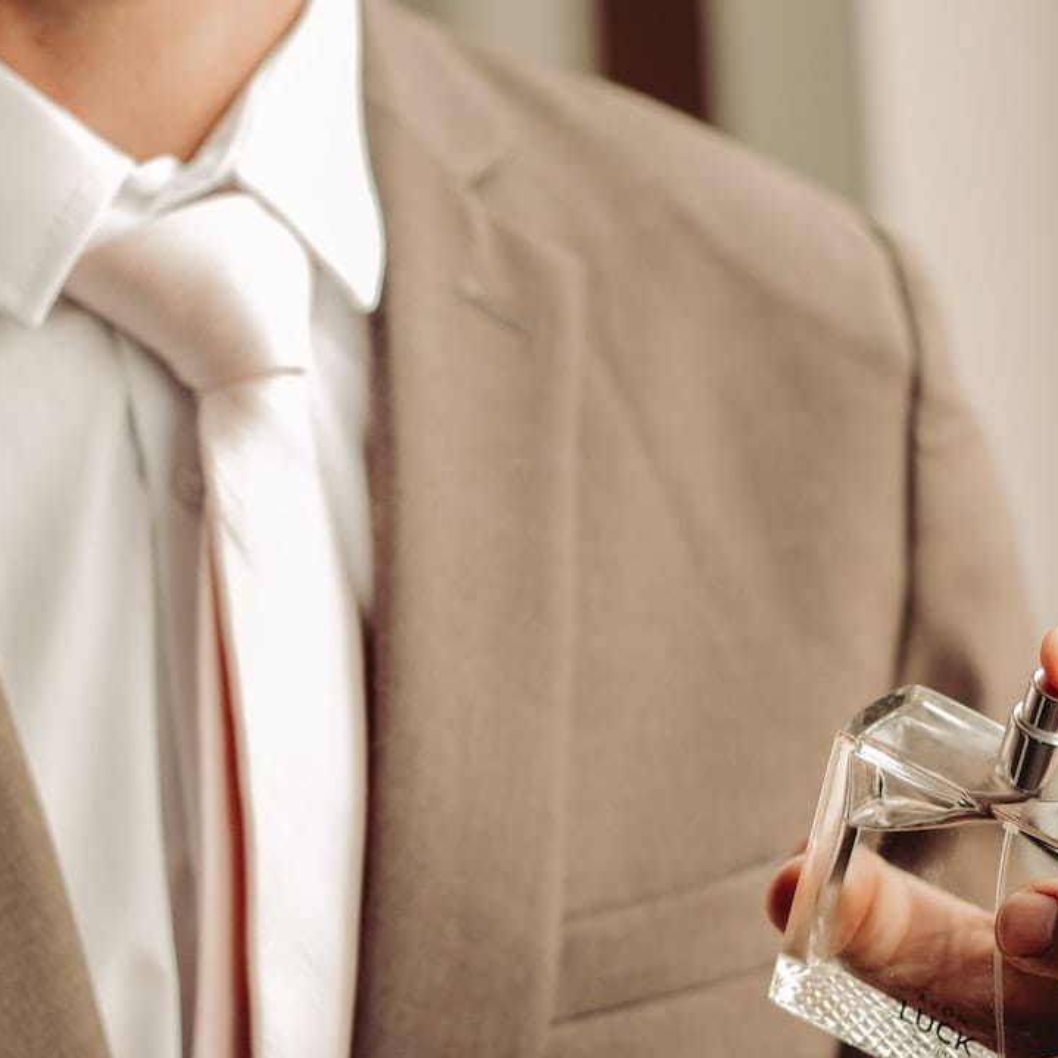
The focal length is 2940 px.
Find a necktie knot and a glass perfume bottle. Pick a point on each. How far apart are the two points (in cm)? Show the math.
Necktie knot: pixel (205, 290), depth ~ 68.0 cm
Glass perfume bottle: pixel (951, 883), depth ~ 59.1 cm
Offset across the image ~ 20.6 cm
Depth offset = 68.0 - 59.1 = 8.9 cm
Straight-line distance = sqrt(offset across the image**2 + depth offset**2) = sqrt(20.6**2 + 8.9**2) = 22.4 cm
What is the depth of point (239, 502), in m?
0.684
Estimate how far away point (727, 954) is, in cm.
72.1
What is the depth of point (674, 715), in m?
0.722
